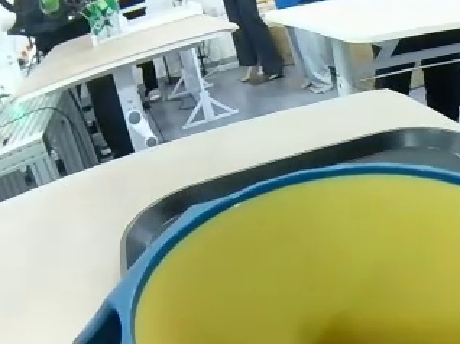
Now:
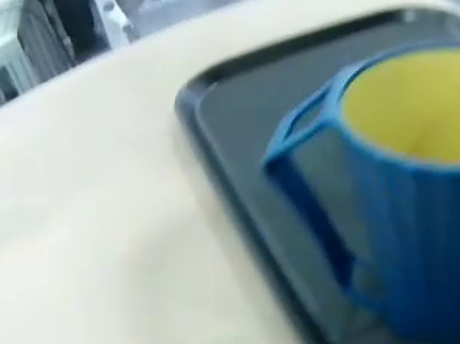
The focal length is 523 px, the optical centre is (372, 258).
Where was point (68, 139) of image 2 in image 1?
[25, 261]
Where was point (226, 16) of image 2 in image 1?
[218, 139]
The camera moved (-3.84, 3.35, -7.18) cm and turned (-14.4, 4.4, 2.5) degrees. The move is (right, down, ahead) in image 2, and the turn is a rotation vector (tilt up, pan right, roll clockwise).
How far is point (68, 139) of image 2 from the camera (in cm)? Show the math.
In image 1: (25, 261)
Lens distortion: too large to triangulate
Depth ≈ 38.6 cm
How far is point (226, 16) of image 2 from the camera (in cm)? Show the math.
In image 1: (218, 139)
Lens distortion: too large to triangulate
Depth ≈ 50.8 cm
